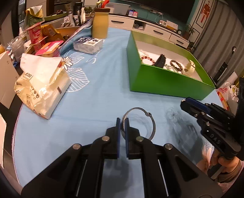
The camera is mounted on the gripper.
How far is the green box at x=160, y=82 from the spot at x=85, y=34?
About 30.6 cm, straight-line.
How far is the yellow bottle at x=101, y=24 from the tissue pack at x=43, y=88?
About 31.7 cm, straight-line.
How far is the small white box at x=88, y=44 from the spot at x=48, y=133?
About 24.8 cm, straight-line.
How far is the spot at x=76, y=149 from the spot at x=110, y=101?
About 12.2 cm, straight-line.
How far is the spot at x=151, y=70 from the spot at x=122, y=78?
About 8.3 cm, straight-line.
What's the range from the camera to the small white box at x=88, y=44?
I'd say 23.1 cm.
